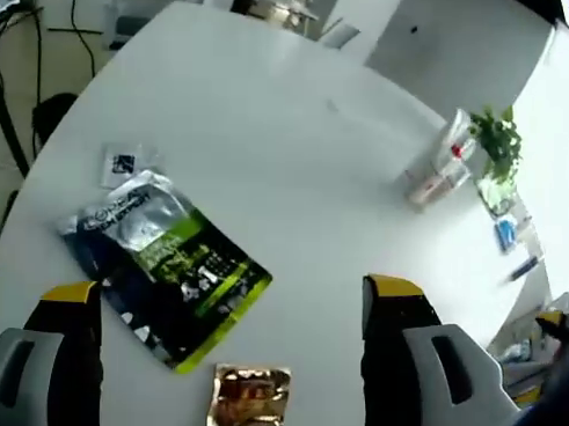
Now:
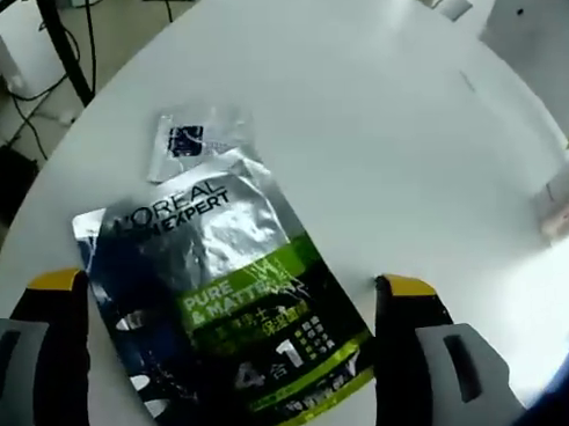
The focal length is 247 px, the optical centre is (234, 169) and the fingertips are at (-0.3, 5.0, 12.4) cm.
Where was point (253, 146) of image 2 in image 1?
[159, 167]
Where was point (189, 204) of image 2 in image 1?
[128, 203]
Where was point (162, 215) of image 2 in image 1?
[114, 212]
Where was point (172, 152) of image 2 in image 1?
[115, 171]
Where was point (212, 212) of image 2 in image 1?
[142, 205]
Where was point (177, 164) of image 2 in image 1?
[118, 180]
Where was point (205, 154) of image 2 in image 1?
[134, 173]
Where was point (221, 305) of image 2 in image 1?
[161, 253]
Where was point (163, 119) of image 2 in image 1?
[108, 149]
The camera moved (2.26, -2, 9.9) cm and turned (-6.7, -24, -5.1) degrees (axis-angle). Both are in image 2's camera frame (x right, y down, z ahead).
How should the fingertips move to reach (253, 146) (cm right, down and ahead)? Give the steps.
Same point in image 1: (159, 167)
Lens distortion: too large to triangulate
Depth ≈ 16.0 cm
Right of the camera = (x − centre x) × depth / focal length = (253 − 234) × 16.0 / 247 = 1.2 cm
Down from the camera = (y − centre y) × depth / focal length = (146 − 169) × 16.0 / 247 = -1.5 cm
From the fingertips = (right, down, depth) − fingertips = (1.2, -1.5, 16.0) − (-0.3, 5.0, 12.4) = (1.5, -6.5, 3.6) cm
Between the fingers? no
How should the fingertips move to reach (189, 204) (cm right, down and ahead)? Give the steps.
Same point in image 1: (128, 203)
Lens distortion: too large to triangulate
Depth ≈ 13.4 cm
Right of the camera = (x − centre x) × depth / focal length = (189 − 234) × 13.4 / 247 = -2.4 cm
Down from the camera = (y − centre y) × depth / focal length = (204 − 169) × 13.4 / 247 = 1.9 cm
From the fingertips = (right, down, depth) − fingertips = (-2.4, 1.9, 13.4) − (-0.3, 5.0, 12.4) = (-2.1, -3.1, 1.0) cm
Between the fingers? no
